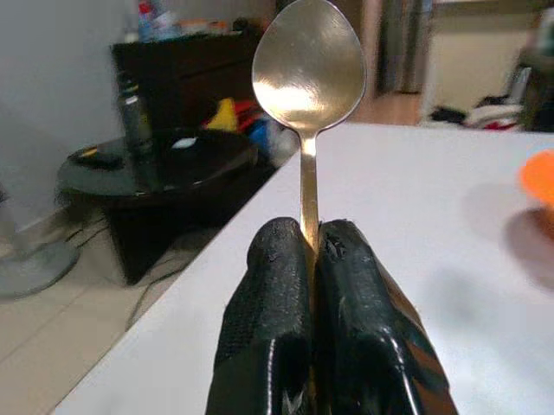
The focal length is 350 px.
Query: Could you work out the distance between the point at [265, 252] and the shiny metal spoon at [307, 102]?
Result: Roughly 0.07 m.
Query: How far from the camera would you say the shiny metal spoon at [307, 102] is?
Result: About 0.12 m from the camera.
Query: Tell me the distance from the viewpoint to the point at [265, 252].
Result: About 0.08 m.
